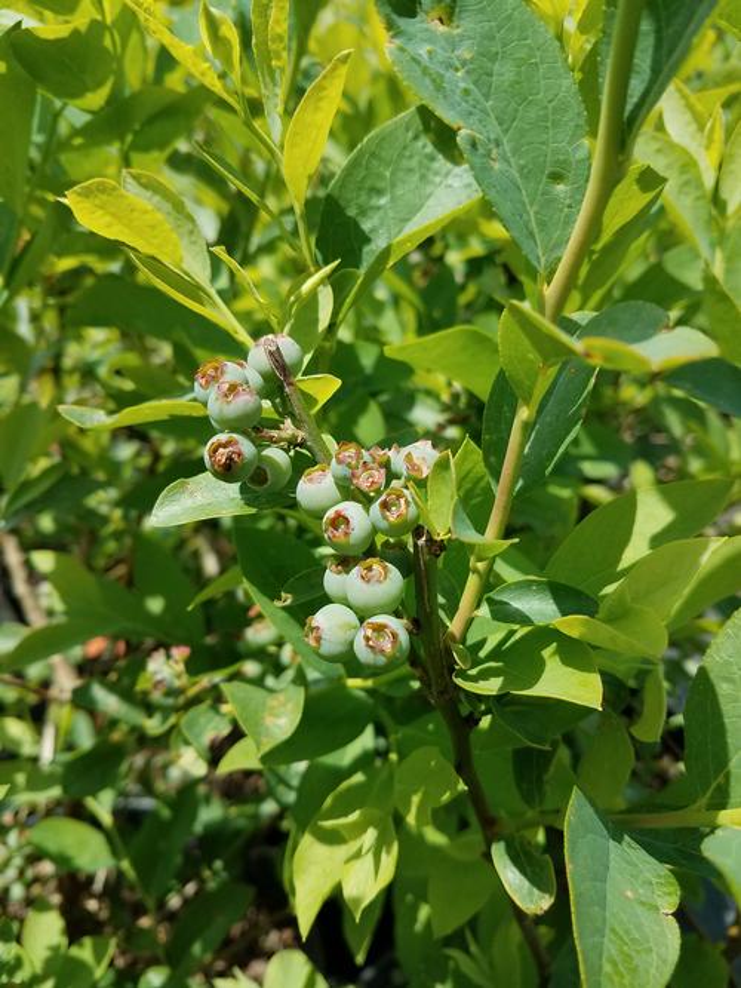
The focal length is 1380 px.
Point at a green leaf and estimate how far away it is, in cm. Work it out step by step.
Position in the image: (635, 530)
Opposite edges: (547, 576), (728, 481)
Span in pixels = √((728 − 547)² + (576 − 481)²) = 204 px
Physical span ≈ 4.1 cm
Depth = focal length × physical span / span in pixels = 1380 × 4.1 / 204 = 27.7 cm
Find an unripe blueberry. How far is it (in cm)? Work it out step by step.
Position in the image: (332, 631)
Opposite edges: (328, 660), (338, 604)
Span in pixels = √((338 − 328)² + (660 − 604)²) = 57 px
Physical span ≈ 1.0 cm
Depth = focal length × physical span / span in pixels = 1380 × 1.0 / 57 = 24.2 cm
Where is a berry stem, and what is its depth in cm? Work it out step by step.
Position in the image: (298, 404)
Opposite edges: (267, 338), (325, 462)
Span in pixels = √((325 − 267)² + (462 − 338)²) = 137 px
Physical span ≈ 2.5 cm
Depth = focal length × physical span / span in pixels = 1380 × 2.5 / 137 = 25.2 cm
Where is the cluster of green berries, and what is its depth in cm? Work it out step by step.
Position in the image: (350, 533)
Opposite edges: (356, 657), (371, 450)
Span in pixels = √((371 − 356)² + (657 − 450)²) = 208 px
Physical span ≈ 3.6 cm
Depth = focal length × physical span / span in pixels = 1380 × 3.6 / 208 = 23.9 cm
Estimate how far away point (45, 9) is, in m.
0.322
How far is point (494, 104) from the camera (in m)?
0.237
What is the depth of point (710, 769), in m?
0.267
